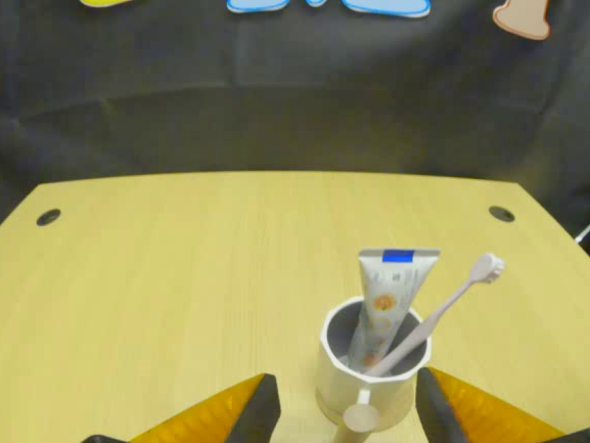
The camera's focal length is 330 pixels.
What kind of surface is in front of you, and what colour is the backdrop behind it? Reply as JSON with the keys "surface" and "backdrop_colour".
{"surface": "light wood-coloured tabletop", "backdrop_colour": "black"}
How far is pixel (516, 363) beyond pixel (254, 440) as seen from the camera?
My estimate is 19.8 cm.
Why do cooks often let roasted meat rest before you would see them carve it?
Resting helps the meat hold on to its juices when it is cut.
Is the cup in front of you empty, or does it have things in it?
It has things in it
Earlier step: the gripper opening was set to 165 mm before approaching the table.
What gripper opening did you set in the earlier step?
165 mm
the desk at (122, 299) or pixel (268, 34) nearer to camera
Closer: the desk at (122, 299)
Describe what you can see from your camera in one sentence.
A white cup holding a toothpaste tube and a toothbrush stands on a light wood-coloured table, with black and orange gripper fingers near it and a dark backdrop behind.
